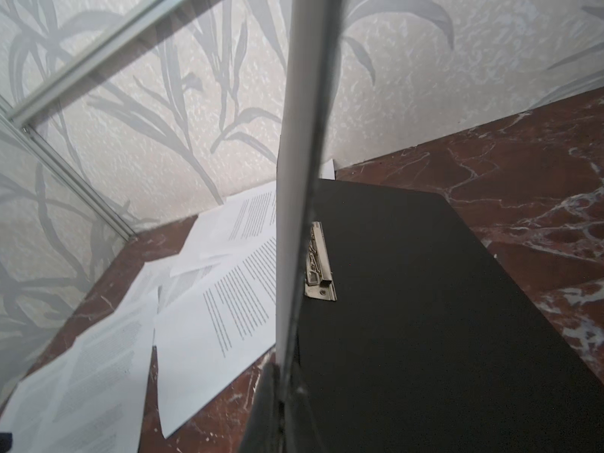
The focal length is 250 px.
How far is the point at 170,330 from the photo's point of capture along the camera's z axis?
415 mm

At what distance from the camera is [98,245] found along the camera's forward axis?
2.447 feet

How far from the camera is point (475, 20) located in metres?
0.430

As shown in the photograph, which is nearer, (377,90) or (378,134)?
(377,90)

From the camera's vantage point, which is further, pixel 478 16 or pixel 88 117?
pixel 88 117

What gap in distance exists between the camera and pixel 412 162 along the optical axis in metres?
0.489

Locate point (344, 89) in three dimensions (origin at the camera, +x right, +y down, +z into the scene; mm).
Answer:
(80, -247, 506)

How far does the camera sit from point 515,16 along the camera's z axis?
42.3cm

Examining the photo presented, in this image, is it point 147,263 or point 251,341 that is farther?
point 147,263

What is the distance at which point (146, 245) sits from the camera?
679 mm

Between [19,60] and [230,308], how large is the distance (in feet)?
2.314

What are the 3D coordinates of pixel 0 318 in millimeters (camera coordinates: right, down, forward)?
(-695, 199, 520)

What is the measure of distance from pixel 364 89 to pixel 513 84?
0.802 ft

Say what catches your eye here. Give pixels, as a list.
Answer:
- thin matte black rectangular folder (435, 333)

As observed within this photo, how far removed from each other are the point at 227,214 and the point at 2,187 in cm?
55.7

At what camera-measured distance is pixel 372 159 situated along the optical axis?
0.546 m

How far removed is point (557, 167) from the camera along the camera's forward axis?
36.9 centimetres

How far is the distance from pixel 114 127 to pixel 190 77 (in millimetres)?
253
